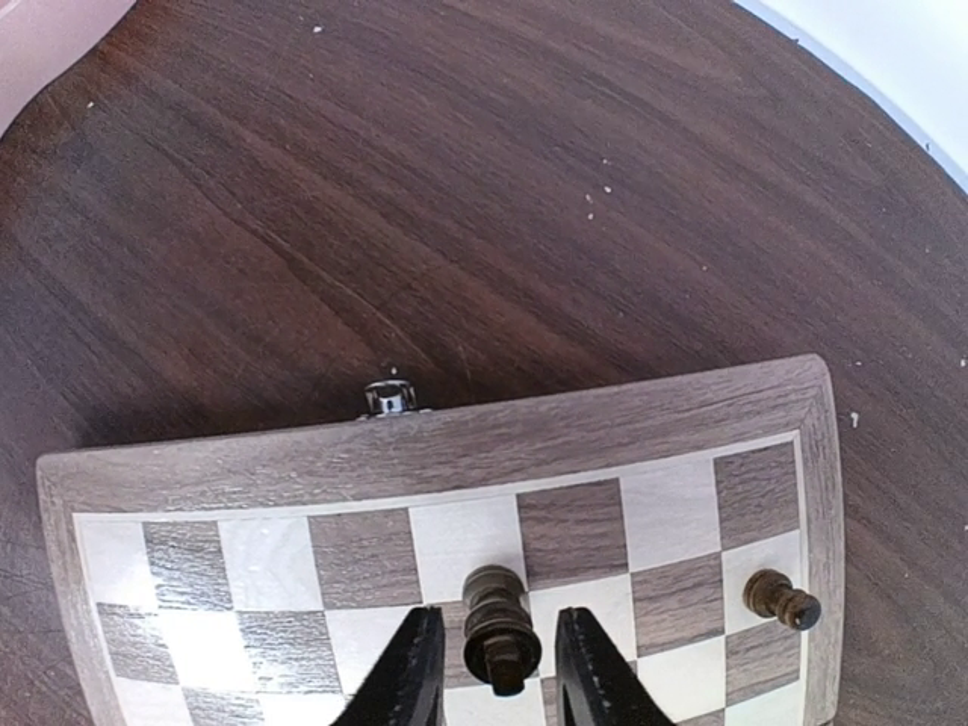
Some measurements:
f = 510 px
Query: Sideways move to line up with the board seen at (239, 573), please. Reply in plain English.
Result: Relative to the jaws, the side-to-side position of the board seen at (239, 573) is 7.9 cm left.
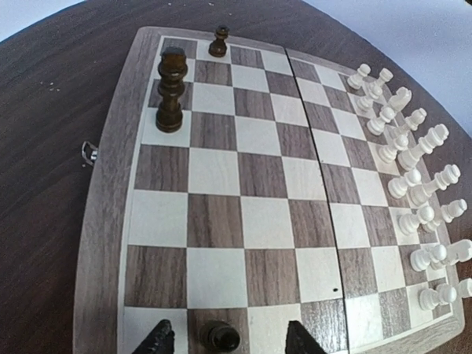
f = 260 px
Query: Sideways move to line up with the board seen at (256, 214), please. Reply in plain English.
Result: Relative to the jaws, the side-to-side position of the board seen at (256, 214) is 1.4 cm right.
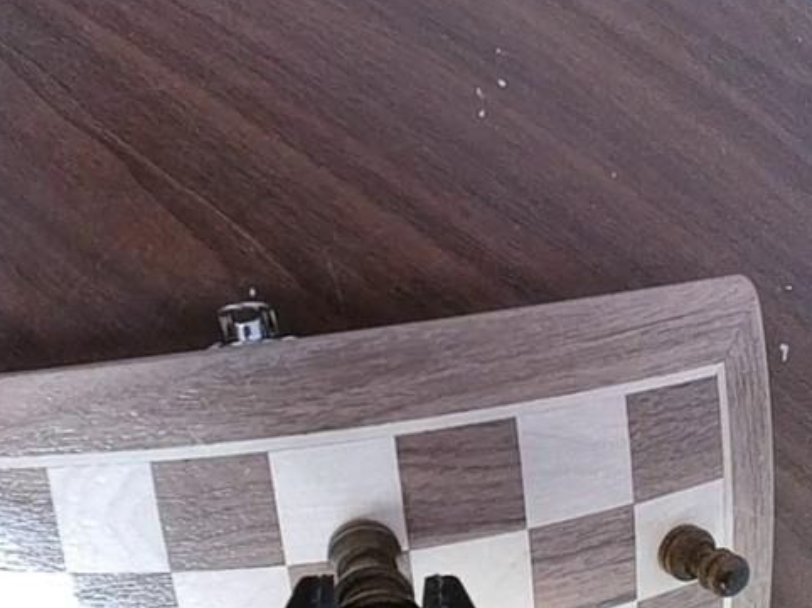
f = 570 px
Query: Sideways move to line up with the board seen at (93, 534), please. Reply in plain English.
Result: Relative to the jaws, the side-to-side position of the board seen at (93, 534) is 7.4 cm left.
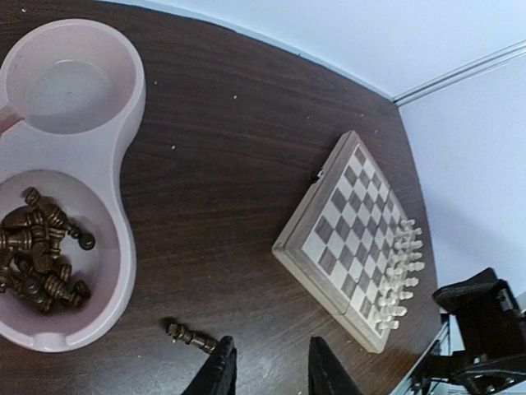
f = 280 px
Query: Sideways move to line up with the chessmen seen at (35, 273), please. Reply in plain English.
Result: Relative to the jaws, the side-to-side position of the chessmen seen at (35, 273) is 18.8 cm left.
